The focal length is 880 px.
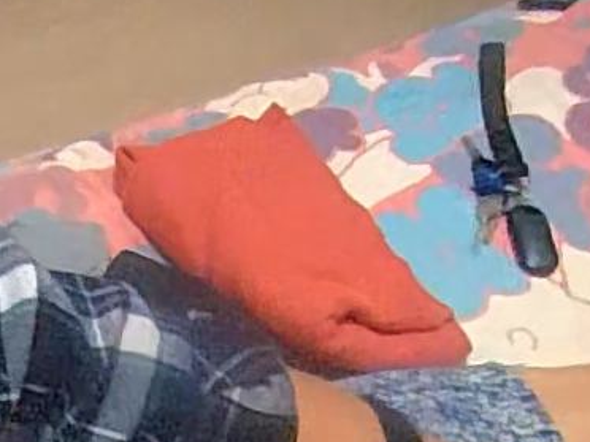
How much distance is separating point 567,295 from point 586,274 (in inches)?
0.91

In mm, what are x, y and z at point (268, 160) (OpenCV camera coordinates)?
(-23, -46, 688)

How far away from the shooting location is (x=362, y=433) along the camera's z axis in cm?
36.2

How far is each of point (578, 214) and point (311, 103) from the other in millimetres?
235

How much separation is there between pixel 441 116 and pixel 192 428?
50.4 cm

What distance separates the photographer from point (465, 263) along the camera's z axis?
69.3 centimetres

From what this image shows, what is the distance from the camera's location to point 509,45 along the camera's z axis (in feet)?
2.719

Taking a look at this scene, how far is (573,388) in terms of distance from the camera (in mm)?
547

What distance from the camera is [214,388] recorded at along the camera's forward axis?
324 mm

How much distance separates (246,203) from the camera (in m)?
0.665

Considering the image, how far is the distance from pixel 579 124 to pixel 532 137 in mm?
46

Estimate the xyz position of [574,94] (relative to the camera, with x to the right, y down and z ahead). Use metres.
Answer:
(0.236, -0.108, 0.809)

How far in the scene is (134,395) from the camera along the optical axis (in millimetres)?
314

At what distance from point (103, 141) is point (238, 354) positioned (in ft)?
1.480

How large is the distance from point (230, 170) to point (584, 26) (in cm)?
38.3

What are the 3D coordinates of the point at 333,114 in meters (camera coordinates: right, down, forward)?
(0.030, -0.090, 0.776)

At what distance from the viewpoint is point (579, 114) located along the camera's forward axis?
0.797 metres

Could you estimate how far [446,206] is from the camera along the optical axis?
730 mm
